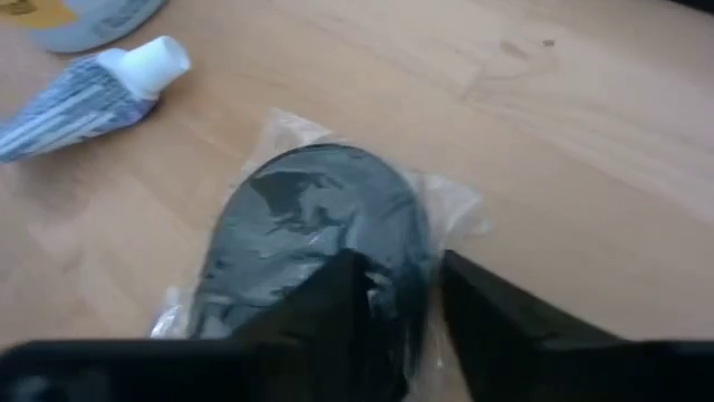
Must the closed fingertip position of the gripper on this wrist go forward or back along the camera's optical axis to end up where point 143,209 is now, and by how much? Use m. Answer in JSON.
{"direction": "forward", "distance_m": 0.019}

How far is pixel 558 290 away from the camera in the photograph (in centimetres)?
9.6

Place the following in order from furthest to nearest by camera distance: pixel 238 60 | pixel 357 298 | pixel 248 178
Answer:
pixel 238 60, pixel 248 178, pixel 357 298

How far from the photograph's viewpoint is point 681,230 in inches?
3.70

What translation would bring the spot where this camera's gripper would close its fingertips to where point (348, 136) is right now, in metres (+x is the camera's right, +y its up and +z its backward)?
(-0.014, 0.041, -0.010)

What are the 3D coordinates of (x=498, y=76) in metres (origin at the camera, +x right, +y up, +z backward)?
(0.044, 0.040, -0.113)

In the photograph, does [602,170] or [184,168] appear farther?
[184,168]

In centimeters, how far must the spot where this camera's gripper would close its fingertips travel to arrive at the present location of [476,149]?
4.4

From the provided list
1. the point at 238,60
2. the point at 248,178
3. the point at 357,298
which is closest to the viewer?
the point at 357,298

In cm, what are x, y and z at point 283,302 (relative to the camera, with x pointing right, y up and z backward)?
(-1.5, -1.9, -7.2)

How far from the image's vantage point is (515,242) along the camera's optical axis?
0.332 feet

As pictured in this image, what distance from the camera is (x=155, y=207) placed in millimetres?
127

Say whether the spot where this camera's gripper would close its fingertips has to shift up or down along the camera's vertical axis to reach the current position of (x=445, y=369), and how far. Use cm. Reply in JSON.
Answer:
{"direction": "down", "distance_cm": 2.5}

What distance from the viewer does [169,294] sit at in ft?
0.388

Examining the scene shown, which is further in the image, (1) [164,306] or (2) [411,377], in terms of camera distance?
(1) [164,306]

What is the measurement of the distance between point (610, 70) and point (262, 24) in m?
0.119

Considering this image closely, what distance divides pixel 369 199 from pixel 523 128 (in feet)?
0.170

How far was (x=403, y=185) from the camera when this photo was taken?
0.341 ft

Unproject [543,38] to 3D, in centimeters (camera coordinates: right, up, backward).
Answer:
(5.9, 5.2, -11.3)

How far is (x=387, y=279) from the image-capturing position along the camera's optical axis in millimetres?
96

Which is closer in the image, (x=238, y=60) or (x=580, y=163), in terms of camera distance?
(x=580, y=163)

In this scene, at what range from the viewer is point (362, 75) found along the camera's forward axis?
0.123m

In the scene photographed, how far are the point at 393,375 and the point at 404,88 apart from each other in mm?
86

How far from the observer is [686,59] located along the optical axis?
103 mm

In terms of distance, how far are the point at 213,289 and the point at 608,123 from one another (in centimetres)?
12.3

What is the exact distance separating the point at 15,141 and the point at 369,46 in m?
0.134

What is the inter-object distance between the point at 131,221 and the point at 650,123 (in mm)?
169
